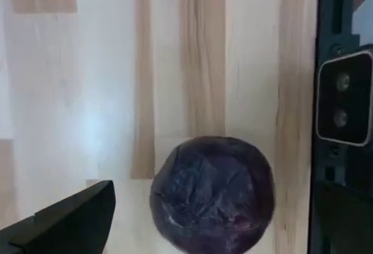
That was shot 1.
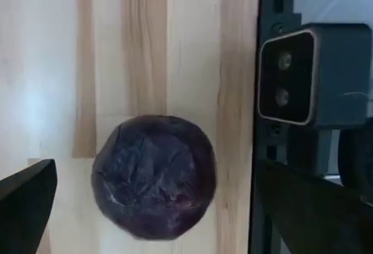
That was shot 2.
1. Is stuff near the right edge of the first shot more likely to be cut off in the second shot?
No.
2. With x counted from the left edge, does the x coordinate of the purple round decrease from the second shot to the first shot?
No.
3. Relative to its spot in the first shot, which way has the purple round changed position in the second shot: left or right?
Left.
